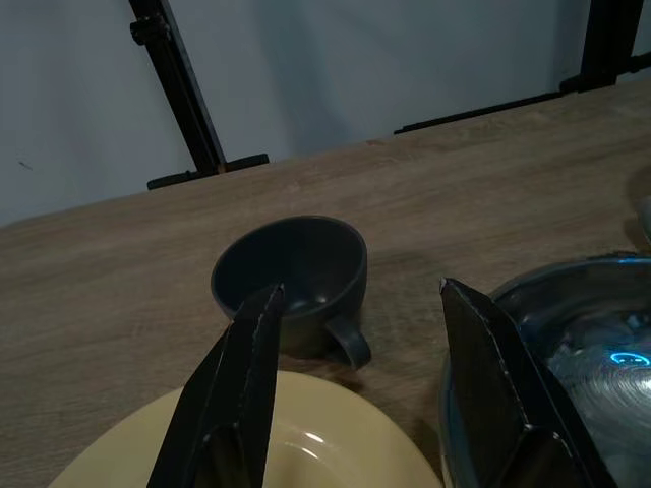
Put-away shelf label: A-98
Measure how far the spot at (x=604, y=391) and the dark mug near (x=290, y=268) are from each other. I need it in mm.
Answer:
Approximately 187 mm.
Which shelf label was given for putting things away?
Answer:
The shelf label given is A-98.
closer to camera: the dark mug near (x=290, y=268) or the spot at (x=240, y=389)?
Answer:
The spot at (x=240, y=389).
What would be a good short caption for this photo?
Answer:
Gripper over tableware
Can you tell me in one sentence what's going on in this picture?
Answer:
A pair of black gripper fingers reaches over a wood-grain table holding a dark mug, a pale yellow plate and a shiny bowl, with a plain pale wall behind.
The spot at (x=271, y=367) vs the spot at (x=592, y=306), which is nearer the lens?
Answer:
The spot at (x=271, y=367).
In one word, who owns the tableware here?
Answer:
Unknown
